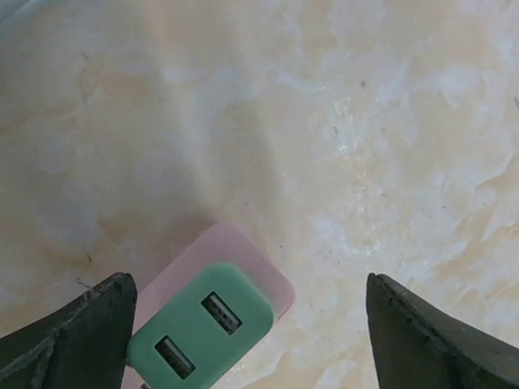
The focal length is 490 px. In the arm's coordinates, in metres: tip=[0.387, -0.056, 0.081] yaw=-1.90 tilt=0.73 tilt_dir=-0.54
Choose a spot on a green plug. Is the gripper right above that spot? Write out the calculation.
Green plug: pixel (208, 331)
Where the gripper would land: (249, 287)
Error right in the image ≈ -0.014 m
Error up in the image ≈ -0.009 m
Image right, in the arm's axes = (cos(yaw), sin(yaw)) = (cos(-1.90), sin(-1.90)) = (-0.323, -0.946)
Image up, in the arm's axes = (-sin(yaw), cos(yaw)) = (0.946, -0.323)
Move = error right × image right + error up × image up = -0.014 × (-0.323, -0.946) + (-0.009) × (0.946, -0.323) = (-0.004, 0.016) m
Goal = tip + move = (0.387, -0.056) + (-0.004, 0.016) = (0.383, -0.040) m
Distance to move = √((-0.004)² + 0.016²) = 0.016 m
Lined up (within 0.02 m)? 0.016 < 0.02, so yes
